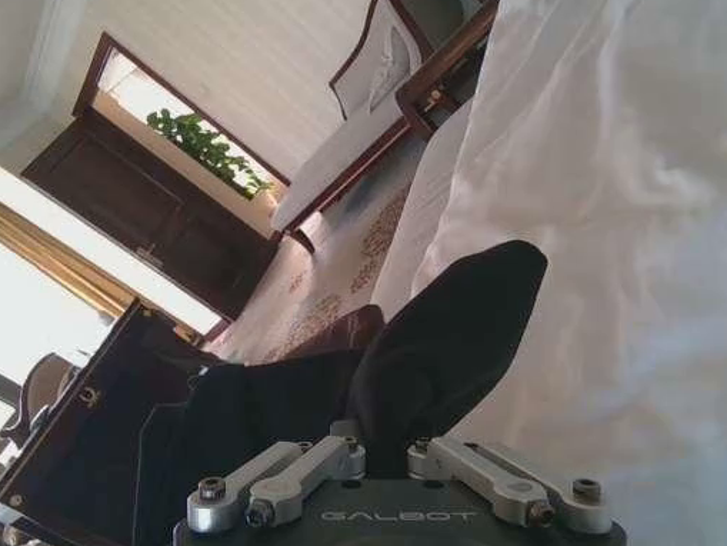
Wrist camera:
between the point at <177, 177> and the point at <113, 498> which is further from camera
The point at <177, 177>
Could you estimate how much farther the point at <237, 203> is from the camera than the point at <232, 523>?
16.8 feet
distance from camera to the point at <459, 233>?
1.8 feet
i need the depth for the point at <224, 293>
15.5 feet
